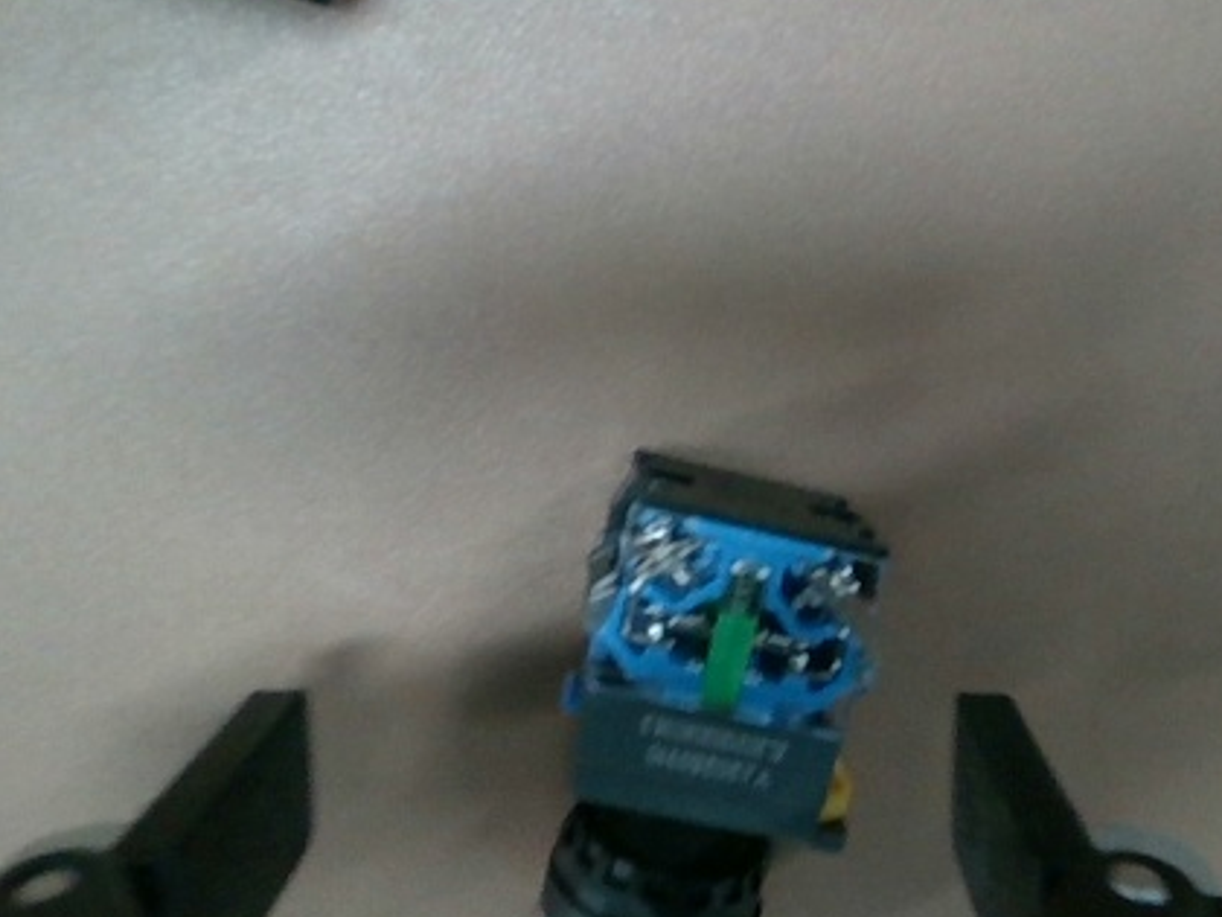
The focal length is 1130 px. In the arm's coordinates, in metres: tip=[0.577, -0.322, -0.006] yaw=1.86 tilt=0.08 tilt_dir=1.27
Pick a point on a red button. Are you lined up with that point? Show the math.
Red button: pixel (711, 723)
Where the gripper would land: (633, 721)
Error right in the picture: about 0.010 m
Error up in the picture: about 0.013 m
Picture right, in the arm's axes = (cos(yaw), sin(yaw)) = (cos(1.86), sin(1.86)) = (-0.285, 0.958)
Picture up, in the arm's axes = (-sin(yaw), cos(yaw)) = (-0.958, -0.285)
Move = error right * picture right + error up * picture up = 0.010 * (-0.285, 0.958) + 0.013 * (-0.958, -0.285) = (-0.015, 0.006) m
Goal = tip + move = (0.577, -0.322) + (-0.015, 0.006) = (0.562, -0.316) m
Length of the move = sqrt((-0.015)^2 + 0.006^2) = 0.016 m
Lined up (within 0.02 m)? 0.016 < 0.02, so yes
